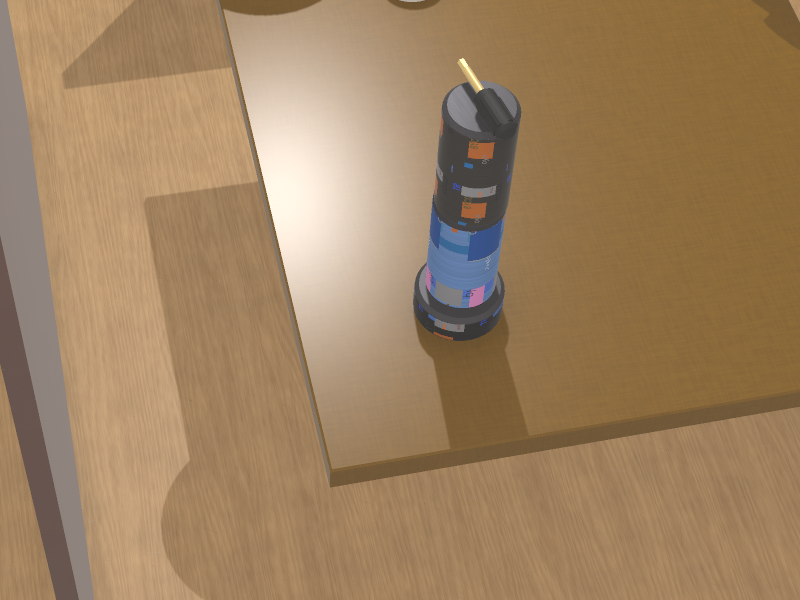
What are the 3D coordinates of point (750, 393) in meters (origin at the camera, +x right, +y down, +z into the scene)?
(0.325, 0.087, 1.654)

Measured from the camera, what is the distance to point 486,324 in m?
1.663

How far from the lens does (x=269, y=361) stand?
240.1cm

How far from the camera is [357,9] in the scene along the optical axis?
1.935 m

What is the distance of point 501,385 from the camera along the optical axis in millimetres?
1647

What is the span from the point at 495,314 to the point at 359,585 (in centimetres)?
65.4

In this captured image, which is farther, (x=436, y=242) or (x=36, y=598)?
(x=36, y=598)

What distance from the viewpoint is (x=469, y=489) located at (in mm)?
2295

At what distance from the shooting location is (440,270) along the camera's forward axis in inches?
63.66

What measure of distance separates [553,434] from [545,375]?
0.064 m

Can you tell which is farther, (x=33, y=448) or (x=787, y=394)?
(x=787, y=394)

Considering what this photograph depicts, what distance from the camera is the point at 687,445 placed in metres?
2.350

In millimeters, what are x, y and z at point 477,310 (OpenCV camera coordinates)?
(72, 10, 1654)

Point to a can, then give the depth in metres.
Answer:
(462, 261), 1.593 metres

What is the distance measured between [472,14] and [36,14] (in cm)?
106.4

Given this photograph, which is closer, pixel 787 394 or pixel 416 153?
pixel 787 394

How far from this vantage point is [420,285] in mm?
1669

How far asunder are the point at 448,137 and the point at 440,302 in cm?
22.1
